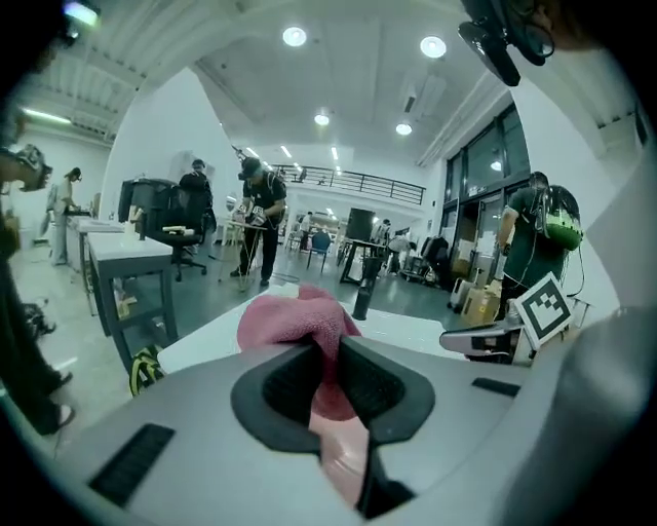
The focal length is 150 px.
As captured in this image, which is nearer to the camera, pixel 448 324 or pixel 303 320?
pixel 303 320

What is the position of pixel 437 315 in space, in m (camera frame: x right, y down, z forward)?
(1.644, 0.815, 1.953)

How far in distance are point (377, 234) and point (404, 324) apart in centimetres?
230.2

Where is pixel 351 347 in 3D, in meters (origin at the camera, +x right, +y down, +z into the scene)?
(0.015, 0.053, 0.088)

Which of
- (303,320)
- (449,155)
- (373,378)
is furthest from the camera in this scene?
(449,155)

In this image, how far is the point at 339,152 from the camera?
16.349 ft

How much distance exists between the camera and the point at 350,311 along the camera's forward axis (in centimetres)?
46.6

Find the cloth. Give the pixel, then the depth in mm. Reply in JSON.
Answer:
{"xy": [293, 317], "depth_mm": 102}

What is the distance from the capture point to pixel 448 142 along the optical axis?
11.329ft

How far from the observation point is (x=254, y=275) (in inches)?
80.91

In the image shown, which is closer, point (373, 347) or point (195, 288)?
point (373, 347)

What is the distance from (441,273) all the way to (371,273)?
4.482 meters

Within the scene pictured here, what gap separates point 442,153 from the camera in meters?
3.873

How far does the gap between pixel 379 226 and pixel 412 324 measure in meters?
2.413

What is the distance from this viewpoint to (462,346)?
16.6 cm

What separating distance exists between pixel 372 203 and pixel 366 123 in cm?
270.2

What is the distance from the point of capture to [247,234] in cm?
172.0

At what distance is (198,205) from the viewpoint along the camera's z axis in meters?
1.555
